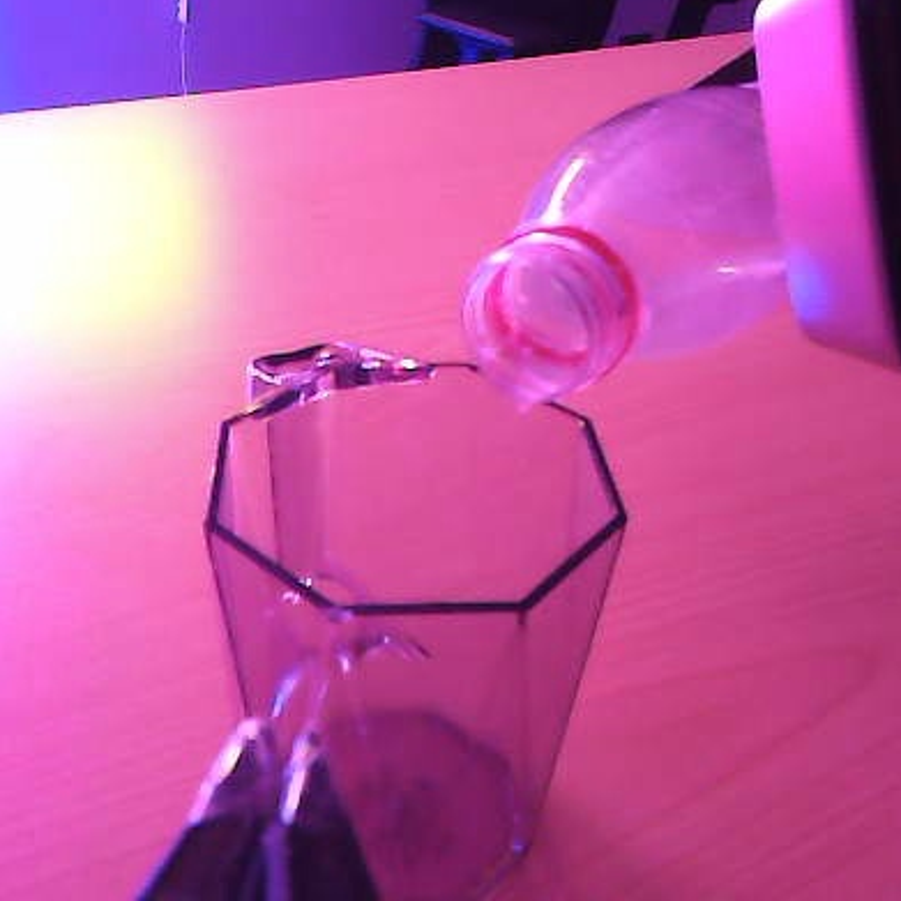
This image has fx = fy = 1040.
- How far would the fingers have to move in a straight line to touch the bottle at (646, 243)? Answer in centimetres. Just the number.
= 14.5
